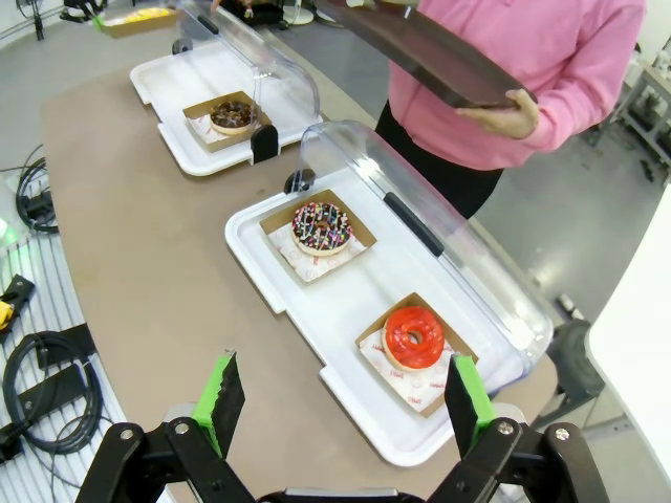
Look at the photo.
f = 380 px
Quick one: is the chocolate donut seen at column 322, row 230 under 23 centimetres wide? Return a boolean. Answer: true
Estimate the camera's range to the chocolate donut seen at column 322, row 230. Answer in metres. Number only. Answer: 0.586
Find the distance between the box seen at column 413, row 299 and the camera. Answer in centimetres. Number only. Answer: 55.6
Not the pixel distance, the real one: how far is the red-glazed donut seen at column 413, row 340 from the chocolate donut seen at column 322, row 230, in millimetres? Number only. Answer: 216
